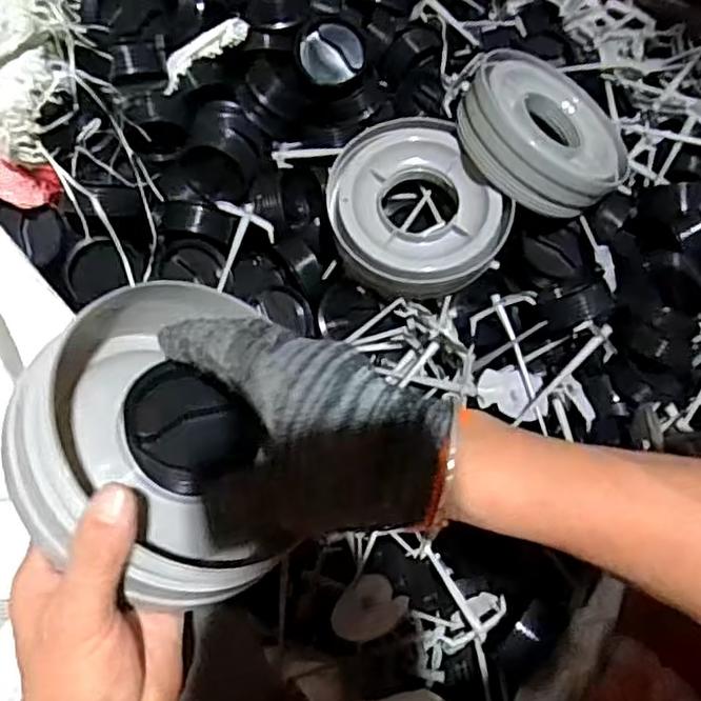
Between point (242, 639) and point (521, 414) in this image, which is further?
point (521, 414)

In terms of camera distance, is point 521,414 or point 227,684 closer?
point 227,684

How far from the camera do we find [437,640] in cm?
58.0

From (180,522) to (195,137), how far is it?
1.547 ft

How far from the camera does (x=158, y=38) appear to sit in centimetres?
62.9

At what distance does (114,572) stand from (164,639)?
0.065m

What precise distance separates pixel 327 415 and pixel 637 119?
63.2cm

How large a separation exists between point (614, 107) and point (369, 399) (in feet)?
1.963

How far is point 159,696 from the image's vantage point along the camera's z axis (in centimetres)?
29.7

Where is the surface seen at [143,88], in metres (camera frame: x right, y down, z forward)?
(-0.195, -0.246, 0.649)

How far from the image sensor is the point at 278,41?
2.278 feet

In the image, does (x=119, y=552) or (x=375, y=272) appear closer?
(x=119, y=552)

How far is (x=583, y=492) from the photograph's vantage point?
28.7cm

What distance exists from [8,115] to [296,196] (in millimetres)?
285

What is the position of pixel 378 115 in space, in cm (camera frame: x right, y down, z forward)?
(2.9, -24.3, 71.3)

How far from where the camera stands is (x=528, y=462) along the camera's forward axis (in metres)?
0.290

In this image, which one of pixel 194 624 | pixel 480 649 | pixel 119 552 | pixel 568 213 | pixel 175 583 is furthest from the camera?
pixel 568 213

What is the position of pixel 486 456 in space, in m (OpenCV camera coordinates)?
(0.057, 0.044, 0.290)

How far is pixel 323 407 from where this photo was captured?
11.41 inches

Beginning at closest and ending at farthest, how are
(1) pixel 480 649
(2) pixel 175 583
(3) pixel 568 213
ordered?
(2) pixel 175 583 < (1) pixel 480 649 < (3) pixel 568 213

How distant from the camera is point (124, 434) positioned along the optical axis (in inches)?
12.96

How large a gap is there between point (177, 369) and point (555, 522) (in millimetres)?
201

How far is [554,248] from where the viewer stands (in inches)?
26.45
